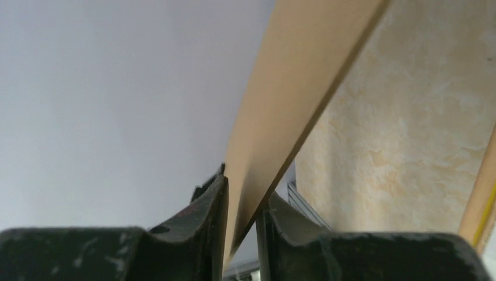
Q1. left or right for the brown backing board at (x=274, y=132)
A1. right

